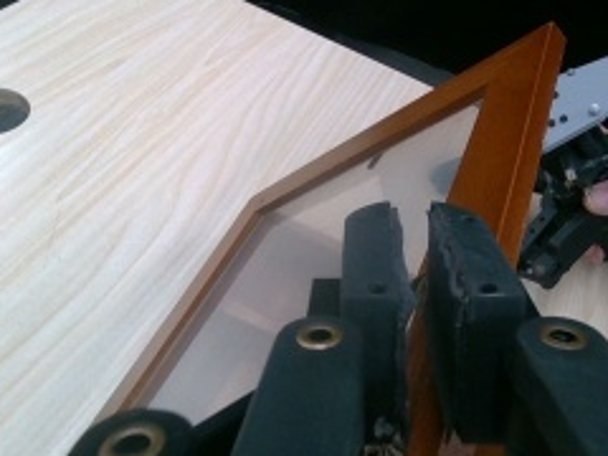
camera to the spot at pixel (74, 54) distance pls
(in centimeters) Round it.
roughly 46cm
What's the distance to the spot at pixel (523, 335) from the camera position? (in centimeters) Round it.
roughly 7cm
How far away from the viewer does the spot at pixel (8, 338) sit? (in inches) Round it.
roughly 12in
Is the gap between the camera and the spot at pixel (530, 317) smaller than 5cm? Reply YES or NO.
NO
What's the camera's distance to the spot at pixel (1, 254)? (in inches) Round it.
roughly 14in
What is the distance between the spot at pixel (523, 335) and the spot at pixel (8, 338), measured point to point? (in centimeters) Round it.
roughly 31cm
